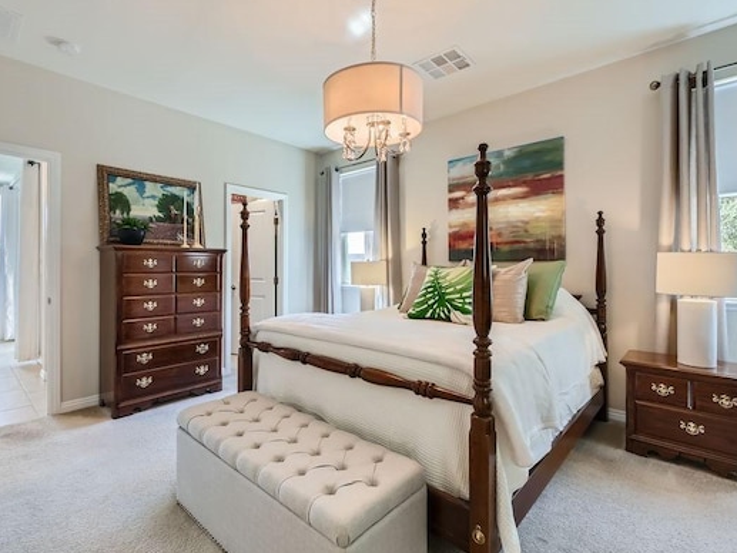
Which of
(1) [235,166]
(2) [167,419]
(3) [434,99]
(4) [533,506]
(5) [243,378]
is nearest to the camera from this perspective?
(4) [533,506]

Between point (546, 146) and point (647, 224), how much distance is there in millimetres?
1017

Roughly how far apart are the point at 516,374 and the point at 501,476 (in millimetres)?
419

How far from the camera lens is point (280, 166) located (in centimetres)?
490

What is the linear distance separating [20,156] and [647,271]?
4.98 metres

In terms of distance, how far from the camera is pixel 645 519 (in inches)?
78.7

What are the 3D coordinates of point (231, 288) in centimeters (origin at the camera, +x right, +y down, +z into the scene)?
(-178, 16, 486)

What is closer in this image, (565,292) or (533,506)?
(533,506)

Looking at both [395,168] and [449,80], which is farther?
[395,168]

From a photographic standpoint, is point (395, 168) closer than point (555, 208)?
No

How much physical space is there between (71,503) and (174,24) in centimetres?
295

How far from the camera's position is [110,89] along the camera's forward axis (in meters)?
3.33

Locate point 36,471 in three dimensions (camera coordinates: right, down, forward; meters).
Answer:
(-2.02, 1.18, 2.20)

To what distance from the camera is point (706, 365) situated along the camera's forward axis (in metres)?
2.53

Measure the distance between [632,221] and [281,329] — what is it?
9.18 feet

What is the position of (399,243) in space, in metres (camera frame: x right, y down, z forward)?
(0.34, -0.38, 4.45)

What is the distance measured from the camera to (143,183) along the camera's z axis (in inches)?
141

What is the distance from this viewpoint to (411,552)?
1441mm

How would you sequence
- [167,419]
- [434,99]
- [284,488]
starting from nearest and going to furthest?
[284,488] → [167,419] → [434,99]

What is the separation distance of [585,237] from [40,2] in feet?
13.8

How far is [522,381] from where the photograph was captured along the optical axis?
68.0 inches

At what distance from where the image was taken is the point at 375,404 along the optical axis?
5.90ft

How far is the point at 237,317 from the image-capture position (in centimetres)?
532
